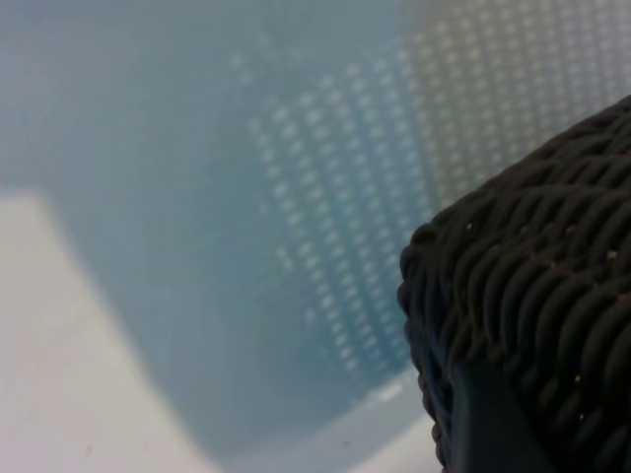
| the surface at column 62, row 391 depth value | 5.1in |
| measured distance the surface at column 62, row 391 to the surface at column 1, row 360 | 0.7in |
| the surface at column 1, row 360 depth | 4.8in |
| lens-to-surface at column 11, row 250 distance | 4.6in |
